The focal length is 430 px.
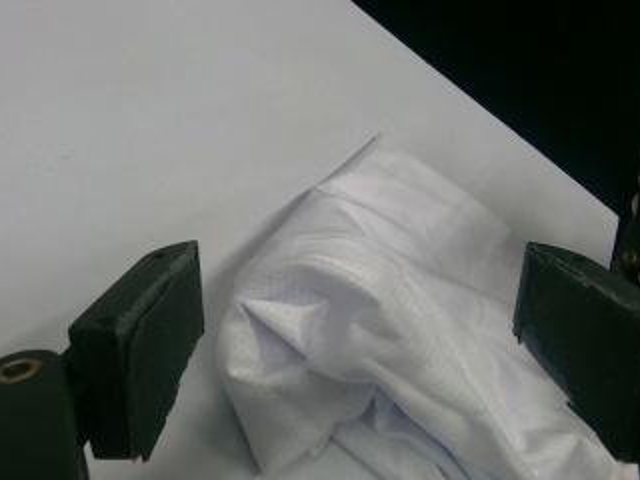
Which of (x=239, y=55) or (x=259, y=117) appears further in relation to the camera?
(x=239, y=55)

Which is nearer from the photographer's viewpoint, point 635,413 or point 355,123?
point 635,413

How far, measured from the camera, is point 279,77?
29.0 cm

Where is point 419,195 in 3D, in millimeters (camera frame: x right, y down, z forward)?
(62, -28, 273)

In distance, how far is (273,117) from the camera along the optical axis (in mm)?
256

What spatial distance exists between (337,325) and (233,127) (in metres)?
0.14

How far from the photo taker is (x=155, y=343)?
0.07 meters

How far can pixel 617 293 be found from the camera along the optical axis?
74mm

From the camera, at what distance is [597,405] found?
0.246ft

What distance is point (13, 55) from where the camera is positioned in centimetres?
19.0

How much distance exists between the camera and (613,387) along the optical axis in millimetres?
72

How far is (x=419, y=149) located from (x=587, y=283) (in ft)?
0.82

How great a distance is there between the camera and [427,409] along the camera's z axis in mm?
129

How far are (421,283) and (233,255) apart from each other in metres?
0.10

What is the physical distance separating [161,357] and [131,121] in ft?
0.51

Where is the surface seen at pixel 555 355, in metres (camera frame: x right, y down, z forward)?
(0.047, 0.023, 0.086)

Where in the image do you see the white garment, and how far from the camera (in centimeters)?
[379, 321], 12.3 centimeters
